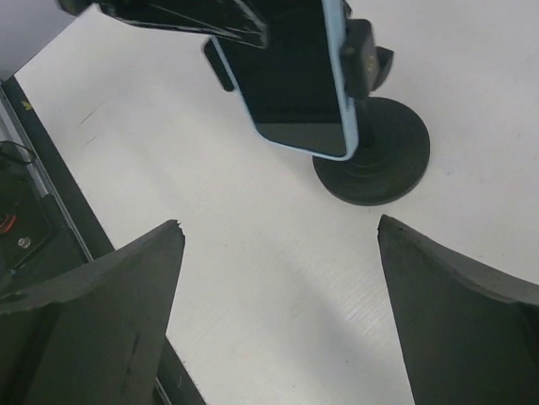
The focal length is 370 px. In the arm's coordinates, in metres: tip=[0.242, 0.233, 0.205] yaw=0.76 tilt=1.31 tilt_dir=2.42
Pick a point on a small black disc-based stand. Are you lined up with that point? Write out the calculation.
Small black disc-based stand: pixel (388, 162)
Spot straight below the gripper: (351, 289)
Gap right in the image ~ 0.045 m
Gap up in the image ~ 0.108 m
Image right, in the arm's axes = (cos(yaw), sin(yaw)) = (cos(0.76), sin(0.76)) = (0.725, 0.689)
Image up, in the arm's axes = (-sin(yaw), cos(yaw)) = (-0.689, 0.725)
Move = gap right * image right + gap up * image up = 0.045 * (0.725, 0.689) + 0.108 * (-0.689, 0.725) = (-0.042, 0.109) m
New position = tip + move = (0.242, 0.233) + (-0.042, 0.109) = (0.200, 0.342) m
Distance to move = sqrt((-0.042)**2 + 0.109**2) = 0.117 m
Lined up (within 0.02 m)? 0.117 >= 0.02, so no
